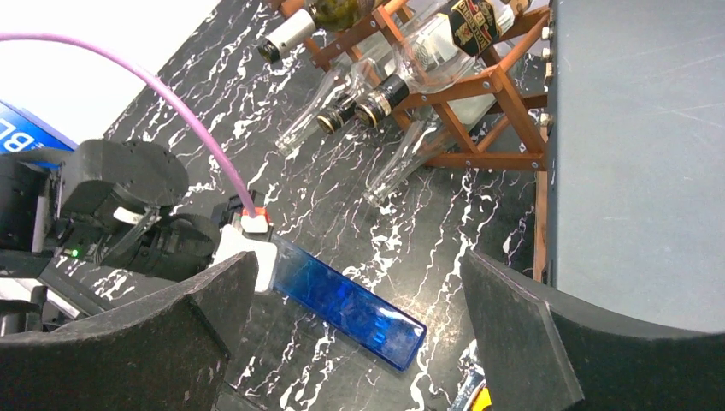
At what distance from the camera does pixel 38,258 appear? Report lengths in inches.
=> 10.3 inches.
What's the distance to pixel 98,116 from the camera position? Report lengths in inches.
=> 28.9 inches.
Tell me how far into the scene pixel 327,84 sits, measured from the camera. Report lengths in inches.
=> 21.9 inches.
